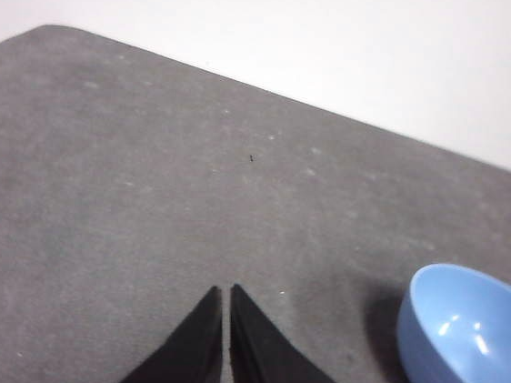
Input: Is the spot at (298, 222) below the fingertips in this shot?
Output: No.
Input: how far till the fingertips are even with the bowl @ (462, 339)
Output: About 0.146 metres along the axis.
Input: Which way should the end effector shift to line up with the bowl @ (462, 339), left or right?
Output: I'd say right.
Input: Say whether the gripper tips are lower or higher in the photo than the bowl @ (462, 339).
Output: The gripper tips are higher in the photo.
